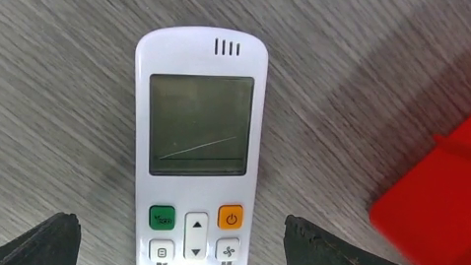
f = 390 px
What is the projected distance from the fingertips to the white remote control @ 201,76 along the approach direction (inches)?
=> 1.2
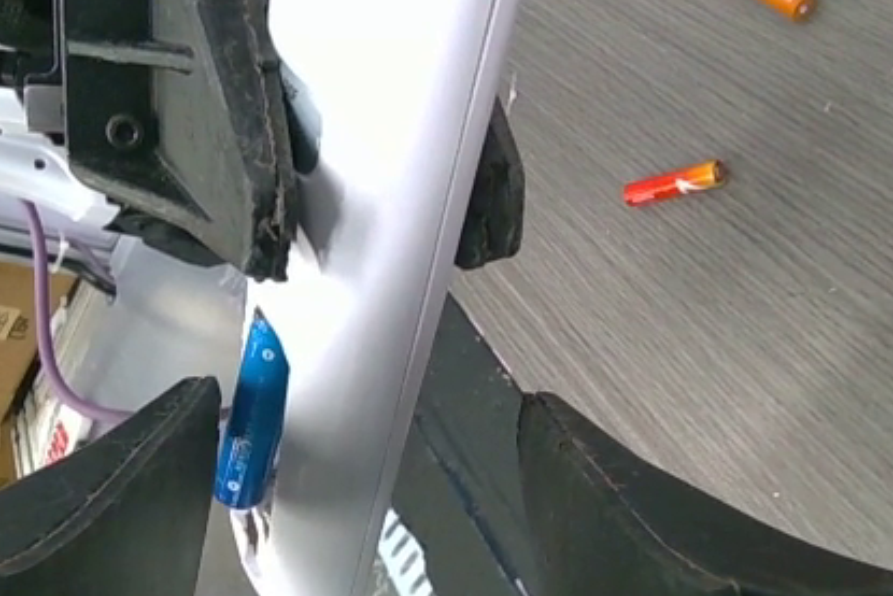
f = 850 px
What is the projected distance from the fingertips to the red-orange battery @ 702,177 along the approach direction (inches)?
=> 6.6
